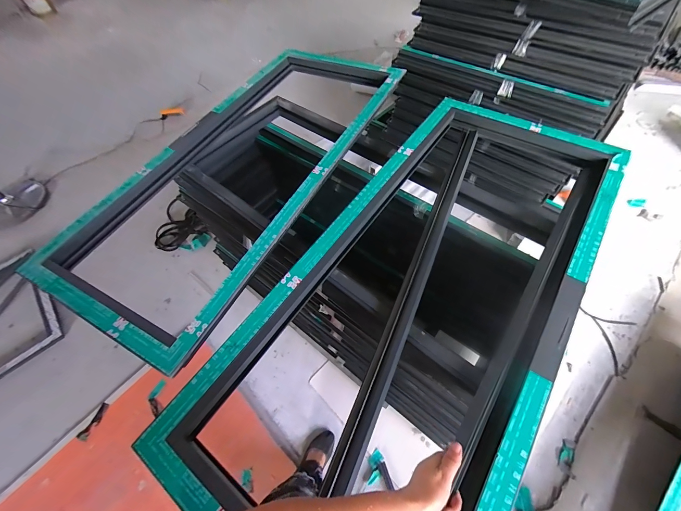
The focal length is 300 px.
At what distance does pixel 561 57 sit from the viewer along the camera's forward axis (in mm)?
1153

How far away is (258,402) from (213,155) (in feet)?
3.634

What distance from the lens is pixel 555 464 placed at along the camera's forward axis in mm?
1190

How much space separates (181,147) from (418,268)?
3.048ft

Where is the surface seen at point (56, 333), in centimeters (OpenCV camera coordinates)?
(-148.1, 40.6, 155.4)

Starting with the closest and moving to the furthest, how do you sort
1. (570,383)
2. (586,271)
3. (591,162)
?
(586,271)
(591,162)
(570,383)

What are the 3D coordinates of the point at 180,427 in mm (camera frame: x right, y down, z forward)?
(-302, 325, 563)

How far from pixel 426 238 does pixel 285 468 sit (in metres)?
1.111

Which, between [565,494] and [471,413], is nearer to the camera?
[471,413]

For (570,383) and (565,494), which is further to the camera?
(570,383)

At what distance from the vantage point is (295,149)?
4.767ft

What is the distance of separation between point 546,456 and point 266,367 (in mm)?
1253

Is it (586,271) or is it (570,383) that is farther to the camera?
(570,383)

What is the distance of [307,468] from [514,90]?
1.790m

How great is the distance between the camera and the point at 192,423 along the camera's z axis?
1.875 ft

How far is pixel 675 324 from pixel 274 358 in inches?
80.72

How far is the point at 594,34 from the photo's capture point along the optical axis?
106.1 cm

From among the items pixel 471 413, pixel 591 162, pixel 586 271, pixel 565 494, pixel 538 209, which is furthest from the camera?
pixel 538 209

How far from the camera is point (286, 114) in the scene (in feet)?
4.234

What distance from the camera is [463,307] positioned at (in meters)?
1.429

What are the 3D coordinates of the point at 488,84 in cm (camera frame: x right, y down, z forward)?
(67.6, -78.6, 136.2)

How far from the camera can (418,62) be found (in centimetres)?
151.2

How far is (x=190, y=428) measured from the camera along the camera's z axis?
1.864 ft
